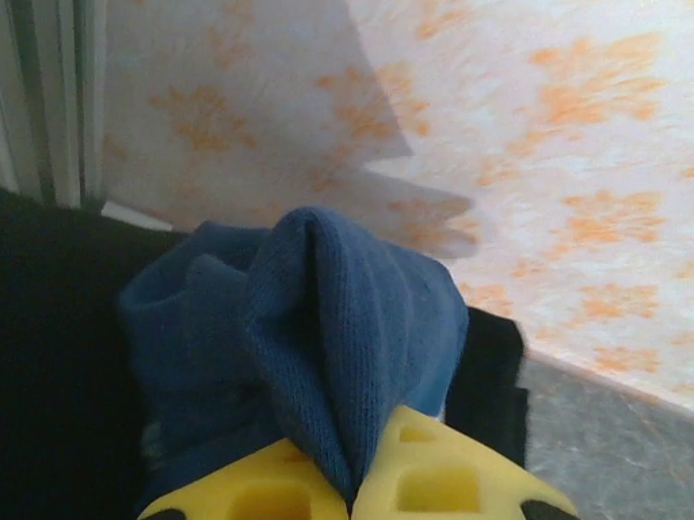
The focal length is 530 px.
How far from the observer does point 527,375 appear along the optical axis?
1.386 ft

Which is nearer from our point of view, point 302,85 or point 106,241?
point 106,241

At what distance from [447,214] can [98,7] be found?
0.203 m

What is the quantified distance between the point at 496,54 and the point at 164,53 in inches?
5.90

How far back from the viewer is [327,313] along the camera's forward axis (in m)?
0.076

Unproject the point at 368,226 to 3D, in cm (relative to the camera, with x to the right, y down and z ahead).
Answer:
(1.3, -2.1, 33.4)

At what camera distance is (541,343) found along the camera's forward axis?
425mm

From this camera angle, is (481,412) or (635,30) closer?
(635,30)

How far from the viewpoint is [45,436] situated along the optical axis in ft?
0.571

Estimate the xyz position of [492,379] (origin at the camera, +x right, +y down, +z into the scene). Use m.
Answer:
(0.069, 0.056, 0.253)

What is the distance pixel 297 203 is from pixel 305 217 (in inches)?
9.97

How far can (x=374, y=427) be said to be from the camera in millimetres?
74

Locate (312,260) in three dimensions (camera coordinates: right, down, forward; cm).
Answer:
(-0.5, 0.0, 7.9)

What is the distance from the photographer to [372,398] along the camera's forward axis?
7.5 cm

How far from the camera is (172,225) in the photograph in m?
0.379

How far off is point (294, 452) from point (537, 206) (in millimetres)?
242

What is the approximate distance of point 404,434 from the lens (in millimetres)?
83

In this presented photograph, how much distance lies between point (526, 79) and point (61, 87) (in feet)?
0.687

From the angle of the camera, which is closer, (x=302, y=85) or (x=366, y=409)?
(x=366, y=409)

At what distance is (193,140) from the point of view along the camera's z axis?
0.296 meters

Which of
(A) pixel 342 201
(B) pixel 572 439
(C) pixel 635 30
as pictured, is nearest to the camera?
(C) pixel 635 30

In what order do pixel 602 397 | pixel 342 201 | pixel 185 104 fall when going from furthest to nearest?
pixel 602 397, pixel 342 201, pixel 185 104

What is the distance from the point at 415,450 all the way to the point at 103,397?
14.5 centimetres
